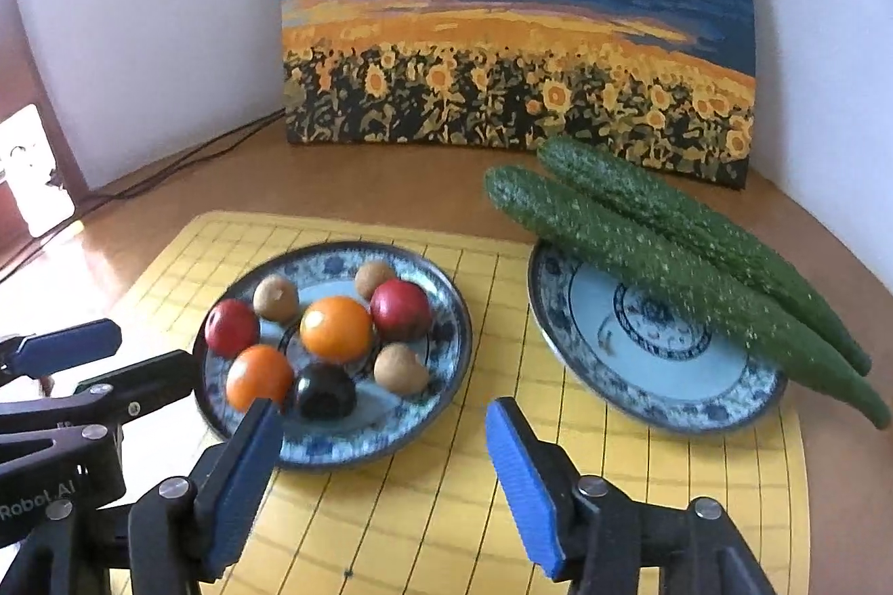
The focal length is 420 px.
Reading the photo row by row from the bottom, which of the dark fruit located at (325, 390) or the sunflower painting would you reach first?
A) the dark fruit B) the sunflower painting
A) the dark fruit
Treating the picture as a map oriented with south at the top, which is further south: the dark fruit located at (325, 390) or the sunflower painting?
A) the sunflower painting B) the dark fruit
A) the sunflower painting
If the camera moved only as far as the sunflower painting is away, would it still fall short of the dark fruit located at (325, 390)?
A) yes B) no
B) no
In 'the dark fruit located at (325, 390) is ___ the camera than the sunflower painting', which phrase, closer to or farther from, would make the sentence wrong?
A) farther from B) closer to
A) farther from
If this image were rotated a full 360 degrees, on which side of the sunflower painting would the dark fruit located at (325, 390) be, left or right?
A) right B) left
B) left
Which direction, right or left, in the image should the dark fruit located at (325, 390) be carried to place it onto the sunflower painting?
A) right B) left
A) right
